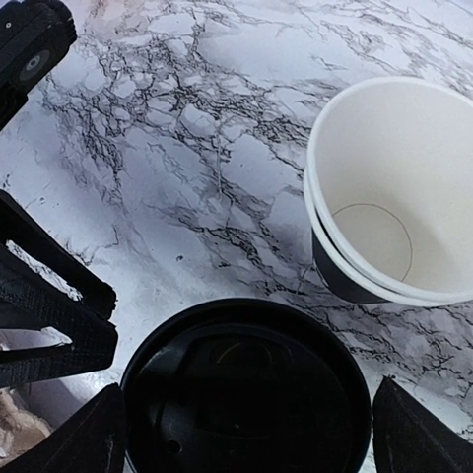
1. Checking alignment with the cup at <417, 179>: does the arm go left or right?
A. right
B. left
A.
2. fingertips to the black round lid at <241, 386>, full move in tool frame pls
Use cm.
Left 0.2 cm, then up 1.0 cm, then back 0.1 cm.
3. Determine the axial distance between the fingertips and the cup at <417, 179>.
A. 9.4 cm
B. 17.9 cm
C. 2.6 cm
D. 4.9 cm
A.
